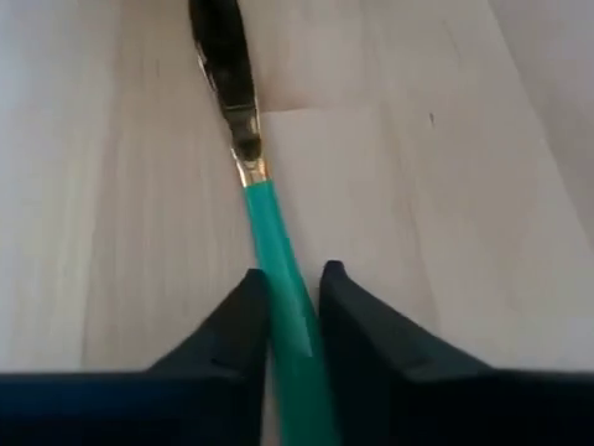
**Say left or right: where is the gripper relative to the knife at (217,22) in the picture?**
Right

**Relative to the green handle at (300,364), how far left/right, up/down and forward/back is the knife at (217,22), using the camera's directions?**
Left by 0.8 inches, then up by 3.4 inches, then forward by 1.1 inches

